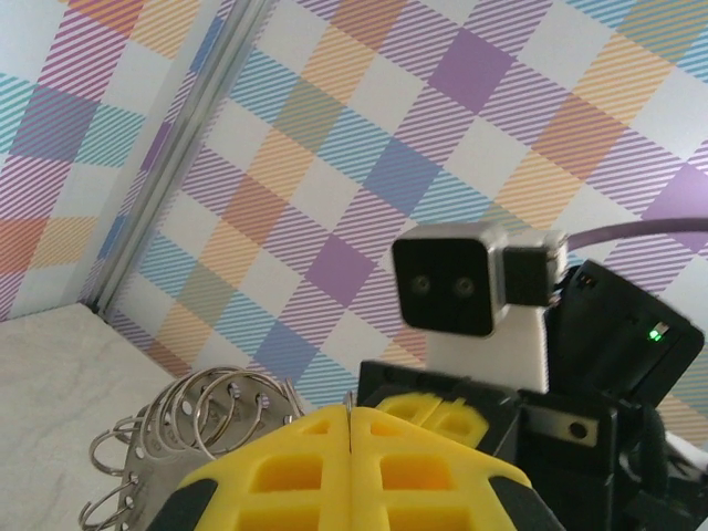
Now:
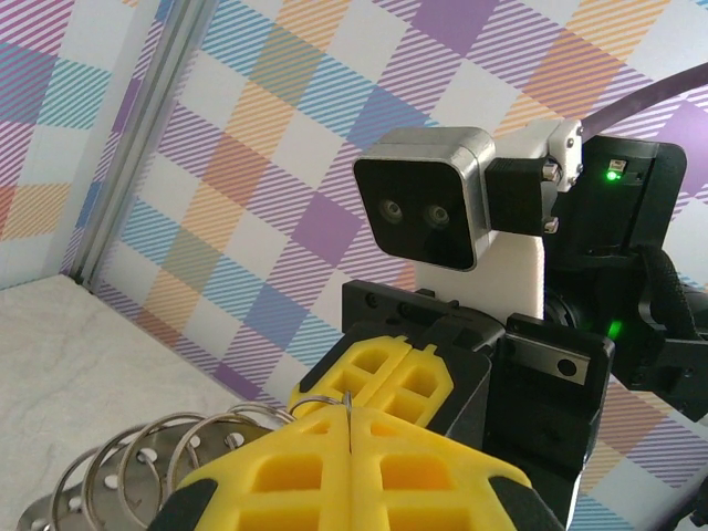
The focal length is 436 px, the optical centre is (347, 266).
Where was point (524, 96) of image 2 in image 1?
[533, 153]
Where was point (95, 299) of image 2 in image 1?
[110, 328]
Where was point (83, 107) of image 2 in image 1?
[117, 147]
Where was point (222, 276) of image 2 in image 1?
[235, 311]
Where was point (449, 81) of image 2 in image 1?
[462, 136]
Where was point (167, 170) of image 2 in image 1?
[189, 208]
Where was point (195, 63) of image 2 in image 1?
[223, 110]
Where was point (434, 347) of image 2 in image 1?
[463, 399]
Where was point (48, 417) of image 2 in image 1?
[59, 446]
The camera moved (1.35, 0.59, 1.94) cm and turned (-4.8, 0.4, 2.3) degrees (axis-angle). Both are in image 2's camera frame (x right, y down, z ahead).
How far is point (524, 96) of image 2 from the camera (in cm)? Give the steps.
Match in image 1: (533, 153)
Lens distortion: small
With the camera's turn undone = (533, 153) rotated by (4.8, -0.4, -2.3) degrees = (529, 106)
Parallax in y = 106 - 96 = 10 px
Pixels from centre = 106 - 266 = -160 px
Depth = (focal length * move down - pixels from centre * move ahead) / parallax = (436 * 0.59 - (-160) * 1.94) / 10 = (257.24 - (-310.4)) / 10 = 567.64 / 10 = 56.8 cm
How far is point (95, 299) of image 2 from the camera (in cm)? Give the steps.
Match in image 1: (110, 328)
Lens distortion: small
With the camera's turn undone = (110, 328) rotated by (4.8, -0.4, -2.3) degrees = (110, 301)
Parallax in x = 110 - 95 = 15 px
Pixels from centre = 110 - 347 = -237 px
Depth = (focal length * move right - pixels from centre * move ahead) / parallax = (436 * 1.35 - (-237) * 1.94) / 15 = (588.6 - (-459.78)) / 15 = 1048.38 / 15 = 69.9 cm
